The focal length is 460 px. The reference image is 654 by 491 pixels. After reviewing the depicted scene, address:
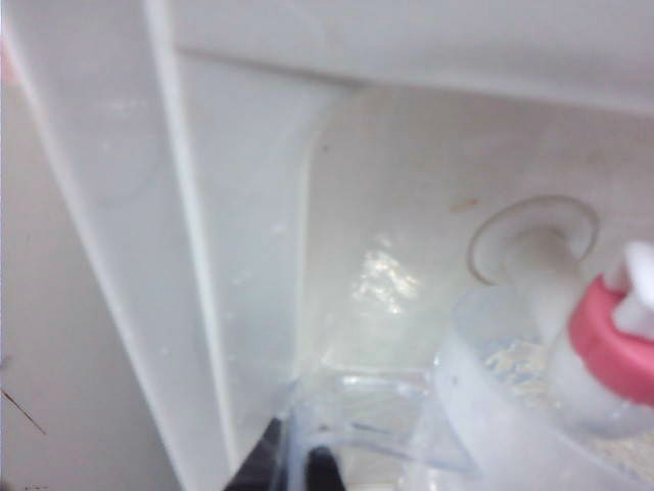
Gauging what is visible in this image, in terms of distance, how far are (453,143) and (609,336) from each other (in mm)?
62

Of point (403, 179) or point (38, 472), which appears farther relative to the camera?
point (38, 472)

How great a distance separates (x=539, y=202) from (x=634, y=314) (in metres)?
0.061

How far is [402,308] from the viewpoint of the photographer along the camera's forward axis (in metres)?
0.146

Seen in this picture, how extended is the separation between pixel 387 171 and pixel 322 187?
18mm

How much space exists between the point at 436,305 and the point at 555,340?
0.050 metres

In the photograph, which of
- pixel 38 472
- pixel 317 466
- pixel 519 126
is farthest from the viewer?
pixel 38 472

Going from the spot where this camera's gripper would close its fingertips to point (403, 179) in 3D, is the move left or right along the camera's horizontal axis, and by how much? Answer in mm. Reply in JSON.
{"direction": "right", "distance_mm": 28}

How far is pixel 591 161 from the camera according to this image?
0.124 m

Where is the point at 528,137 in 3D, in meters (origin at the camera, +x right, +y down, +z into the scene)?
(0.050, -0.028, 0.121)

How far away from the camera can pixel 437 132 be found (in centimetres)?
12.1

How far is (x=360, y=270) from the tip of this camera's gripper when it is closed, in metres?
0.057

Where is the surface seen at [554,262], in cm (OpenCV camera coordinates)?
(5.7, 0.4, 12.2)

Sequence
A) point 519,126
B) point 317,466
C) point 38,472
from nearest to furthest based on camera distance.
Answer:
point 317,466
point 519,126
point 38,472

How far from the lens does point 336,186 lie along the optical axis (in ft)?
0.418

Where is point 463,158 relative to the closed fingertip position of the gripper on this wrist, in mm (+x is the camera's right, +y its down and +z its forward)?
(43, -62, 29)

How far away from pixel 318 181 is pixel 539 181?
60 mm

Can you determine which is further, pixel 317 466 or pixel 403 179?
pixel 403 179

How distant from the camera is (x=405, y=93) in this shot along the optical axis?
0.378 ft

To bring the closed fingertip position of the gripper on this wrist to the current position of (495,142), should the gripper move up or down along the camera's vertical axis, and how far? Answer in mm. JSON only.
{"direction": "up", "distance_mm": 65}

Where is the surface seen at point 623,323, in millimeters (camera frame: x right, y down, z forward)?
(48, 13, 78)

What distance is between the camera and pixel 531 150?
0.404ft

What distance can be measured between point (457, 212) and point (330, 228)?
0.037 metres

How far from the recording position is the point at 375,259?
138 mm

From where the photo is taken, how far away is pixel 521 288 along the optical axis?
0.410 feet

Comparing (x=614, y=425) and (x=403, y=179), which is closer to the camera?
(x=614, y=425)

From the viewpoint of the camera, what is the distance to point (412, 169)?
0.413 feet
